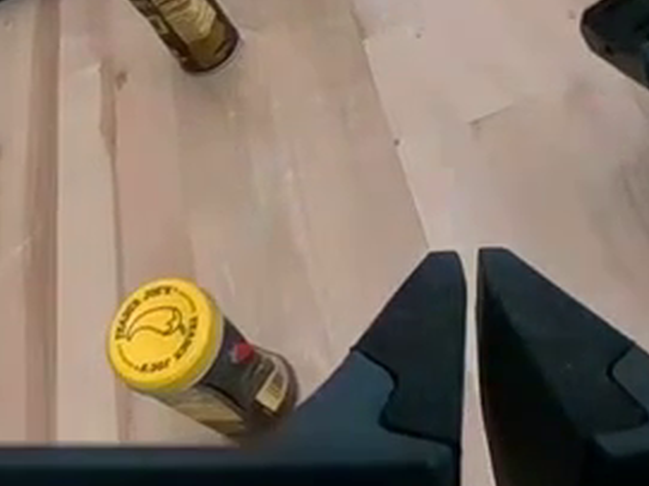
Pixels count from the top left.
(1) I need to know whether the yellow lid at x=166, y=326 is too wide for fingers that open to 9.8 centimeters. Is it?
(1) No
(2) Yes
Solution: (1)
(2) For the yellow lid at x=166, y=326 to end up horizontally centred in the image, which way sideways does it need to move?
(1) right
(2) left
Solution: (1)
